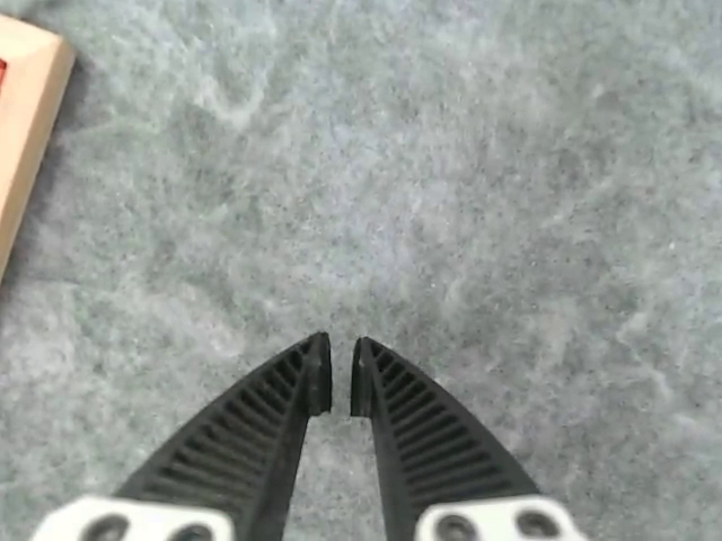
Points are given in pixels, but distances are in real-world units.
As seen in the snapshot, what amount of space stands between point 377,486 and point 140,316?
0.263ft

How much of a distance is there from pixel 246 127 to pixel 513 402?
10.9 centimetres

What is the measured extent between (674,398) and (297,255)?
0.122m

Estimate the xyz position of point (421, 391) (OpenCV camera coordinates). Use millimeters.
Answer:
(11, 26, 111)

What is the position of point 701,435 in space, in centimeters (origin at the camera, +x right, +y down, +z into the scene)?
(10.2, 5.1, 15.8)

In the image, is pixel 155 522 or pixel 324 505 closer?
pixel 155 522

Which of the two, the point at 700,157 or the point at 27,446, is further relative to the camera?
the point at 700,157

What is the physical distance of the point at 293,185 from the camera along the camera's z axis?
0.141 metres

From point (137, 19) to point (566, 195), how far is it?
0.421 ft

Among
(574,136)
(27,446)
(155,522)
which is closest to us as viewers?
(155,522)

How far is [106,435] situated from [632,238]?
0.520ft

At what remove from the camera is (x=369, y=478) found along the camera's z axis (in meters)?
0.144

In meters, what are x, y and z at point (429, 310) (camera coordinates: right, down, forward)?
(0.016, 0.011, 0.146)

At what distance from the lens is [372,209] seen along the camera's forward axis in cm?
14.5

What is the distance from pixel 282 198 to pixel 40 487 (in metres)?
0.098

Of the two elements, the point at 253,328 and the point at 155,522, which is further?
the point at 253,328

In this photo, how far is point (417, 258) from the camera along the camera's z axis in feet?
0.480

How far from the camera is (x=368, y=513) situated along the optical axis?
0.144m

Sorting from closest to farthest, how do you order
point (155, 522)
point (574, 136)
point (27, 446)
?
point (155, 522) < point (27, 446) < point (574, 136)

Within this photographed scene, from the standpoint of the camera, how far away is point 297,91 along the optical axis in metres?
0.140

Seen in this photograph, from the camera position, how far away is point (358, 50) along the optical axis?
0.143m

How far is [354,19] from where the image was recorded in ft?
0.467

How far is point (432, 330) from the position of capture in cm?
14.6
